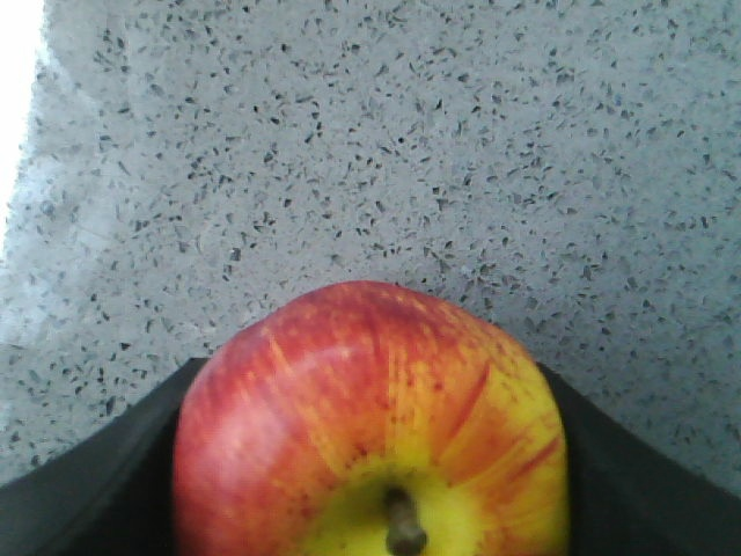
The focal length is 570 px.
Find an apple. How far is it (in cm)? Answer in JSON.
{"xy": [372, 422], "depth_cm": 7.6}
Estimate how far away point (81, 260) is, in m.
0.146
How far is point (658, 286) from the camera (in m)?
0.166
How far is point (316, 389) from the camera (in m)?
0.077
